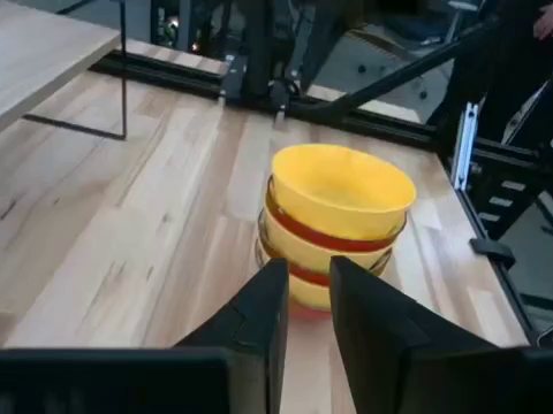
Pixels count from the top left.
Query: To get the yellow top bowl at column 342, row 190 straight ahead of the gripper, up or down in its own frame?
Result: Down
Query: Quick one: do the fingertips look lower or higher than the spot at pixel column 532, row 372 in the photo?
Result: Higher
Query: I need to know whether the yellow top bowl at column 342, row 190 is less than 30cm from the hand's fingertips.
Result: Yes
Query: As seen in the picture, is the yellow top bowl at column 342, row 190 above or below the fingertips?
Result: Above
